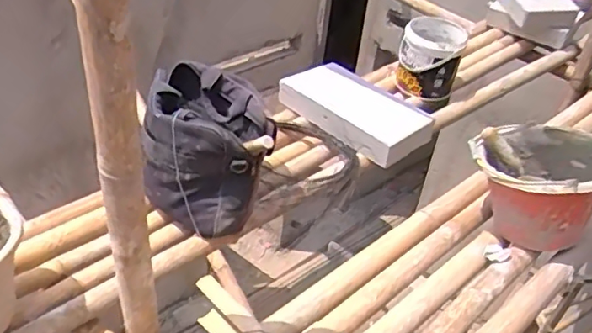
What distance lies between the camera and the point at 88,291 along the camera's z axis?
1.12 meters

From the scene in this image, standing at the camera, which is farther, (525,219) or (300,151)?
(300,151)

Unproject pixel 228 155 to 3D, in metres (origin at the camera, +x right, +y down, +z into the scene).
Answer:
(-0.130, -0.022, 1.129)

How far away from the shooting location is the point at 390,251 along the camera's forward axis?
127.7 centimetres

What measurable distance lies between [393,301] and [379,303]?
0.07 meters

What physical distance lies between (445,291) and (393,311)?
123mm

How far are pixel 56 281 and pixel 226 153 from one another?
1.412 feet

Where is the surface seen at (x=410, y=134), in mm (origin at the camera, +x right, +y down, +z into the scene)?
(310, -85, 1565)

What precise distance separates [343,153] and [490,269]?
484 millimetres

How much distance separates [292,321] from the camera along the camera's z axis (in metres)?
1.13

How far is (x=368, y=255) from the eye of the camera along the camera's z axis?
1.24m

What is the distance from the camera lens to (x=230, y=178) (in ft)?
3.81

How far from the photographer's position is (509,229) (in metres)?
1.29

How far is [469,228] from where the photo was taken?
138.5 cm

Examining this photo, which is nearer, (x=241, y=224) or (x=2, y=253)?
(x=2, y=253)

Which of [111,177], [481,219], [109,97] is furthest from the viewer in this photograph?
[481,219]

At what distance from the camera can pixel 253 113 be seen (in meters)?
1.20

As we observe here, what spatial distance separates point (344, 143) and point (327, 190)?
0.22 meters

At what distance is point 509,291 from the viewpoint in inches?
47.09

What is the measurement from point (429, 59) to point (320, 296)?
89.3 cm

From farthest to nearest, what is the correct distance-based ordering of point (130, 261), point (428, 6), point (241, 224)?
1. point (428, 6)
2. point (241, 224)
3. point (130, 261)

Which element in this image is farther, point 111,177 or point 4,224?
point 4,224

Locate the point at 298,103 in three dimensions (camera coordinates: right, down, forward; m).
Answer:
(0.008, -0.177, 1.624)
